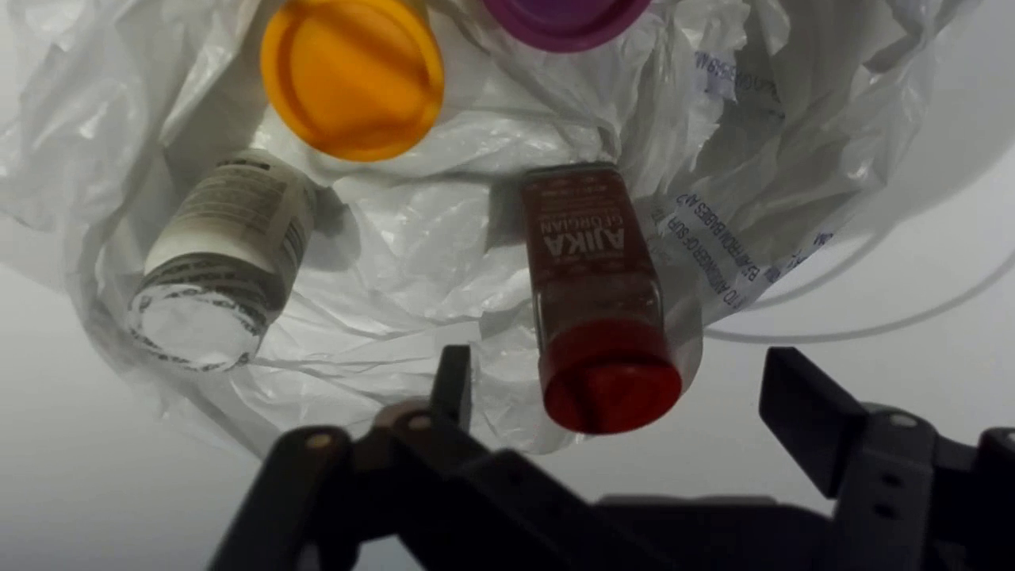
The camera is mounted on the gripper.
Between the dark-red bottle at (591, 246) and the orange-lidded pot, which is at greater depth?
the dark-red bottle
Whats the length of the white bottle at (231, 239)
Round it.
9 cm
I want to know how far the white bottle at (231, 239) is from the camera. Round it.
19 cm
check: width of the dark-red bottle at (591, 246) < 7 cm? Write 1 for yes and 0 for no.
1
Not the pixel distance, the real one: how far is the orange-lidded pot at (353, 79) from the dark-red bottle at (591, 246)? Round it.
9 cm
